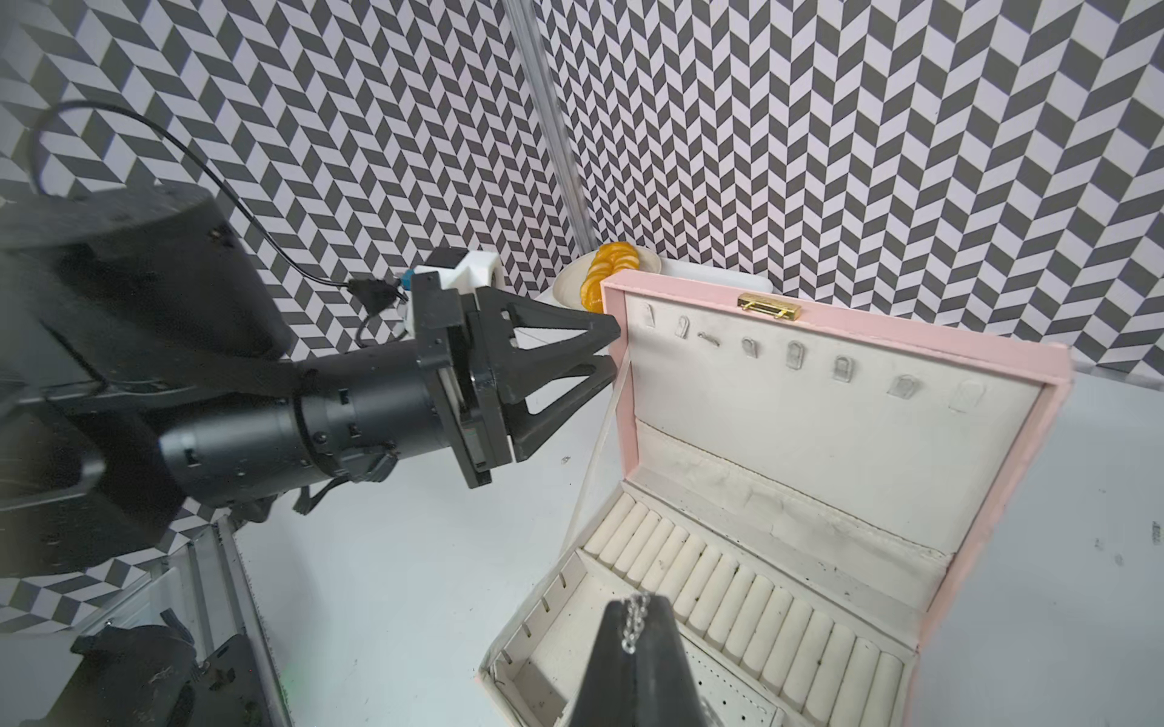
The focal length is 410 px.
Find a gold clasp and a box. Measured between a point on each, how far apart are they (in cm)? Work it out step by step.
Gold clasp: pixel (782, 309), depth ≈ 21.0 cm
Box: pixel (818, 445), depth ≈ 24.4 cm
Offset in the image plane ≈ 8.0 cm
Depth offset = 24.4 - 21.0 = 3.4 cm
Distance = sqrt(offset in the image plane^2 + depth offset^2) = sqrt(8.0^2 + 3.4^2) = 8.7 cm
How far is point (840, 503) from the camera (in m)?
0.256
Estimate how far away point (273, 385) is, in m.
0.168
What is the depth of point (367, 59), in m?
0.534
